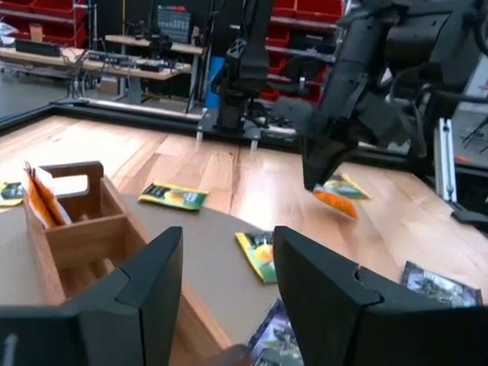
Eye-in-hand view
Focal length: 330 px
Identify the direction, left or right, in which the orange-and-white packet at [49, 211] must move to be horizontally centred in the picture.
Right.
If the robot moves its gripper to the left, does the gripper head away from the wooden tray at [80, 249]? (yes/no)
No.
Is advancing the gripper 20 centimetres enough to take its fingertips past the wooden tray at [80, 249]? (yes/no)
Yes.
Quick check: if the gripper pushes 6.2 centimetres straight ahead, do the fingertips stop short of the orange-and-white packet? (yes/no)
Yes.
